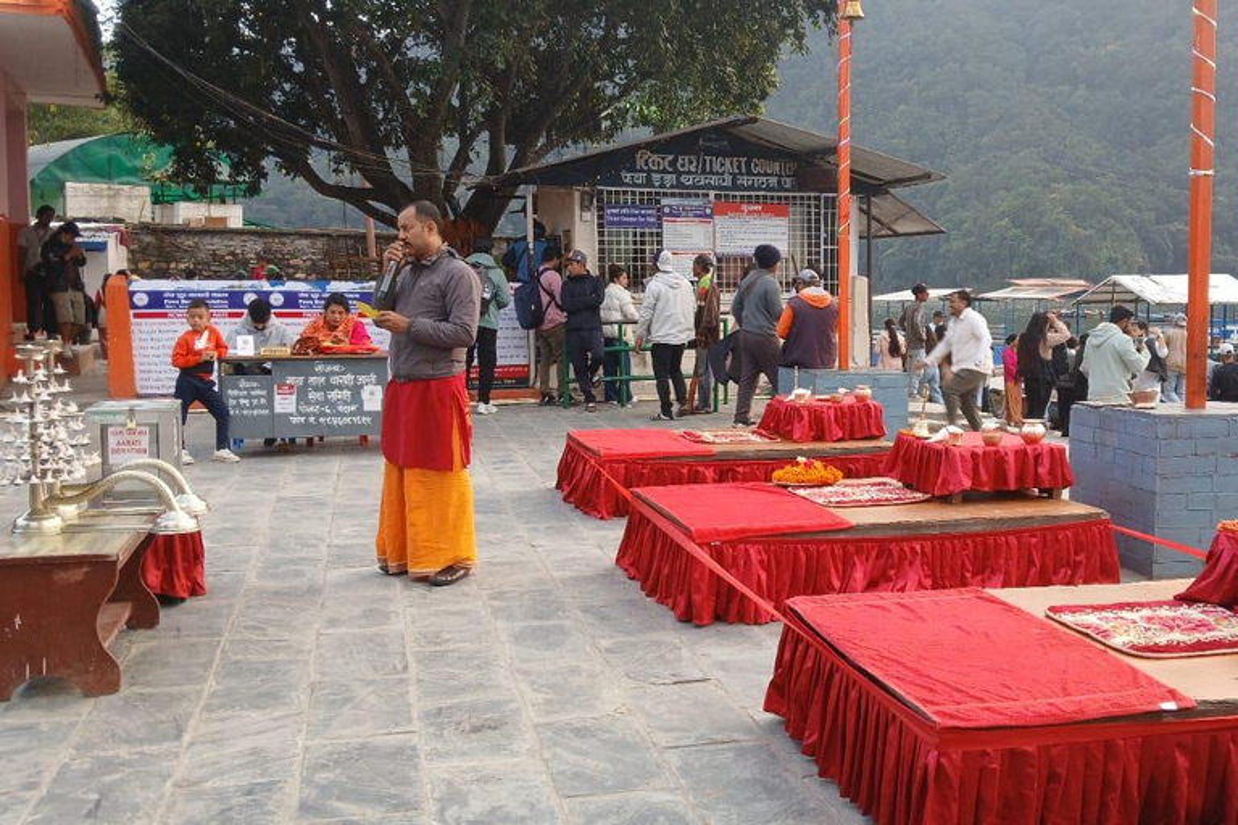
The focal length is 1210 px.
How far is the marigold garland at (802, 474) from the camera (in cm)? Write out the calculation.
Edges: (771, 474), (843, 474)
Actual size ≈ 39.0 cm
Apparent size = 843 - 771 = 72 px
Depth = focal length · actual size / apparent size = 1210 · 39.0 / 72 = 655.4 cm
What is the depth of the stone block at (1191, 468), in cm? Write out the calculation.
Edges: (1157, 469), (1217, 464)
Actual size ≈ 30.5 cm
Apparent size = √((1217 - 1157)² + (469 - 464)²) = 60 px
Depth = focal length · actual size / apparent size = 1210 · 30.5 / 60 = 615.1 cm
